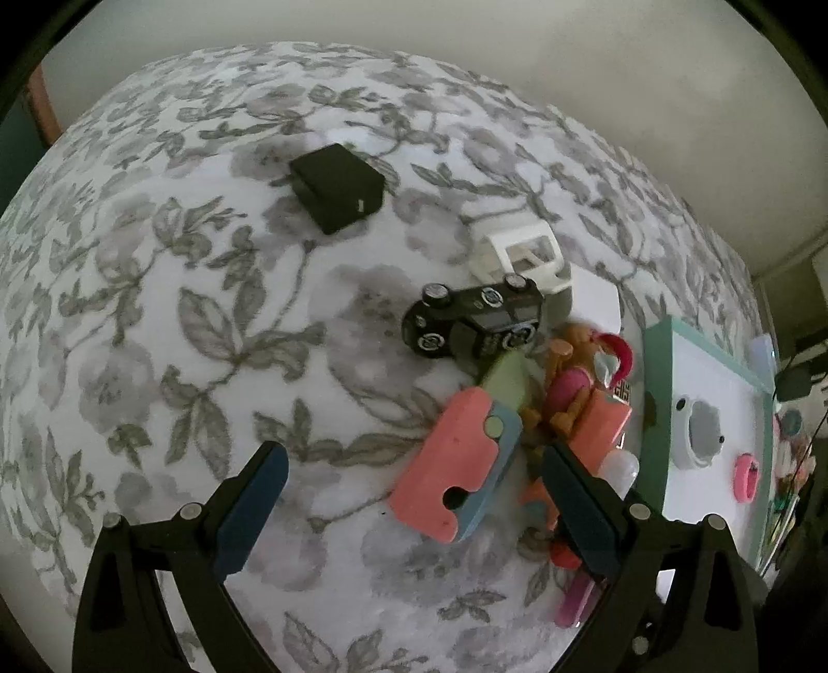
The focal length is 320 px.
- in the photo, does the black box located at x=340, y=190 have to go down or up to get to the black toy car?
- down
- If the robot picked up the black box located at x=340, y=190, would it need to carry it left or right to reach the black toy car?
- right
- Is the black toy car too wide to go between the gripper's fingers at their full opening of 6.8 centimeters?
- no
